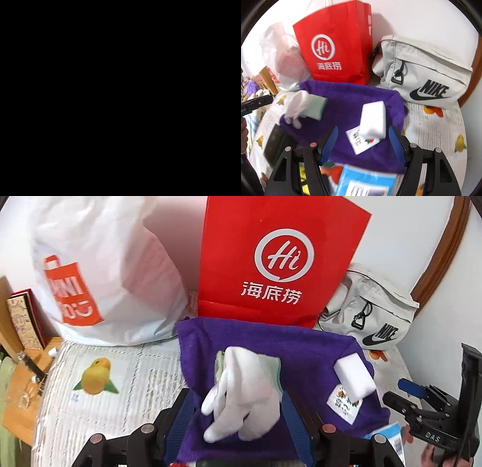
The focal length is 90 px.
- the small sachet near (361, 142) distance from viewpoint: 7.6 inches
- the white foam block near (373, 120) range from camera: 7.2 inches
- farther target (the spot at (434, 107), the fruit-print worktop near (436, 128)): The spot at (434, 107)
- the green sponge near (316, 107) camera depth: 9.4 inches
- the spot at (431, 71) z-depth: 6.9 inches
